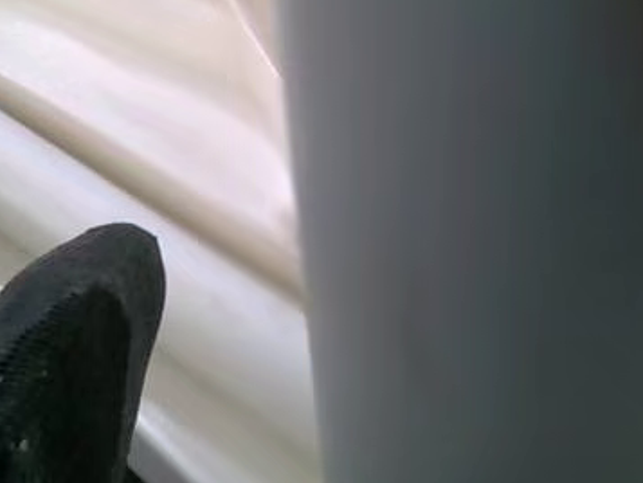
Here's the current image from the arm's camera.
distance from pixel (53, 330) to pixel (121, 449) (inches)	0.8
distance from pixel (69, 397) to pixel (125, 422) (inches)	0.5
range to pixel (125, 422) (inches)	3.4
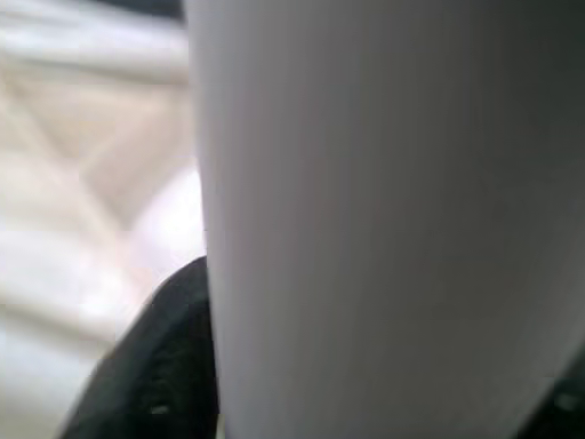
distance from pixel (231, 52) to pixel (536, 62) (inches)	1.2
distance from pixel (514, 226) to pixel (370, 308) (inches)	0.7
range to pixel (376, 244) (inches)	1.9
